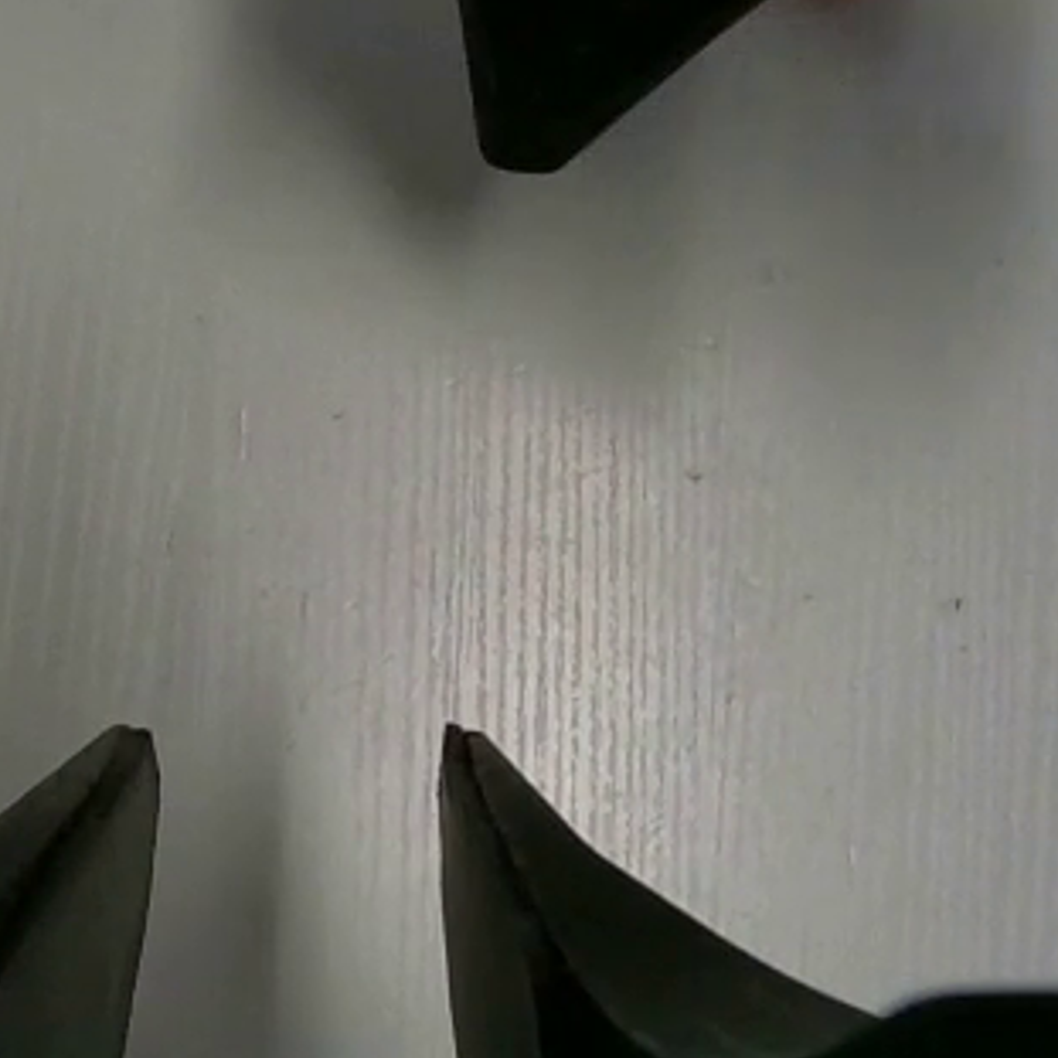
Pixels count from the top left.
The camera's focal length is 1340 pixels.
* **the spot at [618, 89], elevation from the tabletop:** 6.2 centimeters
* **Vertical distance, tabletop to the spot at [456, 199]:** 0.0 centimeters
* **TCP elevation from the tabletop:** 8.6 centimeters
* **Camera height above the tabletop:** 23.7 centimeters
